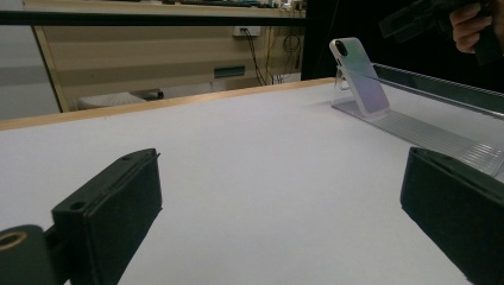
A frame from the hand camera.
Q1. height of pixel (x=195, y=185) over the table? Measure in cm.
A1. around 0.0 centimeters

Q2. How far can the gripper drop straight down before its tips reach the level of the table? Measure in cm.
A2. around 10.3 centimeters

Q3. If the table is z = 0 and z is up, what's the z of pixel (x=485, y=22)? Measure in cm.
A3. around 15.4 centimeters

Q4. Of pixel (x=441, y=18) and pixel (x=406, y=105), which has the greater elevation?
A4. pixel (x=441, y=18)

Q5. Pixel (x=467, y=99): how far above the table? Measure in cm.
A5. around 5.7 centimeters

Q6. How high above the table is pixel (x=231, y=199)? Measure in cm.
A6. around 0.0 centimeters

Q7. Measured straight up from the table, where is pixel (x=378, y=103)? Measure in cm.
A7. around 2.8 centimeters

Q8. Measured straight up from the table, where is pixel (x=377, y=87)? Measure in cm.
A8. around 4.8 centimeters

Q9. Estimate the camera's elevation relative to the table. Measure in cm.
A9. around 16.4 centimeters

